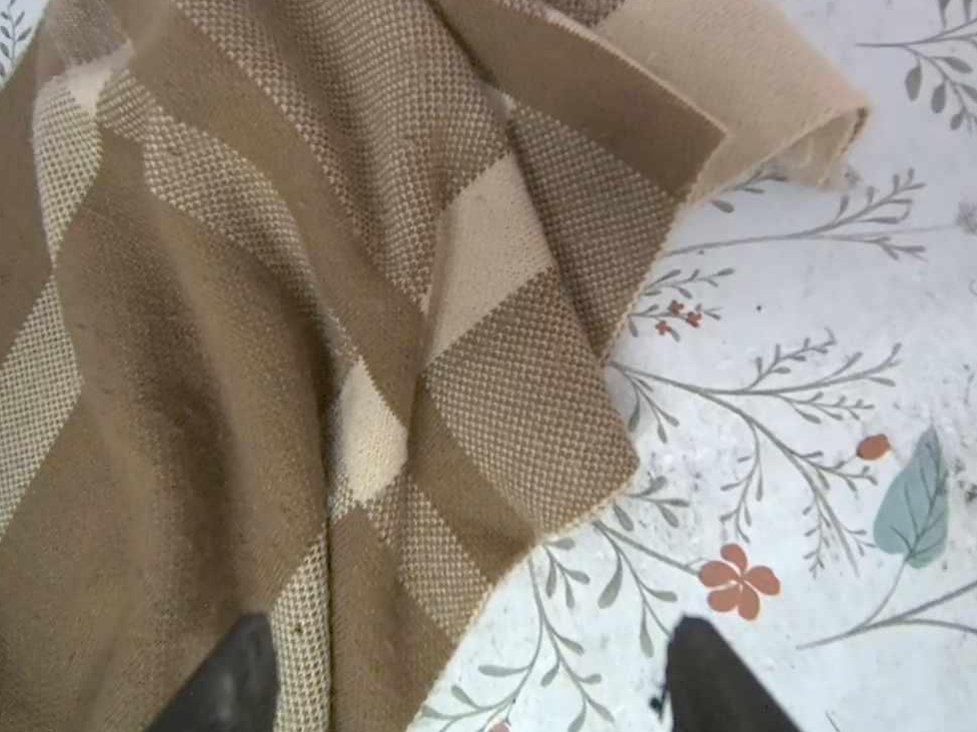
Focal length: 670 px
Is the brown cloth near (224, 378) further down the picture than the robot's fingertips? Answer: No.
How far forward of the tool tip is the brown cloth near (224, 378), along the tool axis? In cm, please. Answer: Roughly 9.9 cm ahead of the tips.
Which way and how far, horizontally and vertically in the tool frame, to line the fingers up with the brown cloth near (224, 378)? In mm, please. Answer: The gripper should go 74 mm left and 24 mm down.
